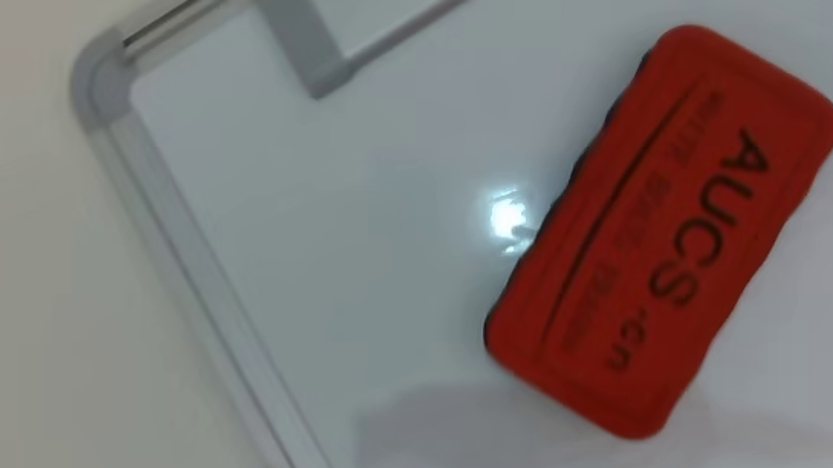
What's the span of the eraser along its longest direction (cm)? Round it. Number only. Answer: 10
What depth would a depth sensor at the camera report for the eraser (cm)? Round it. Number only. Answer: 25
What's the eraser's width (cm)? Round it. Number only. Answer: 5
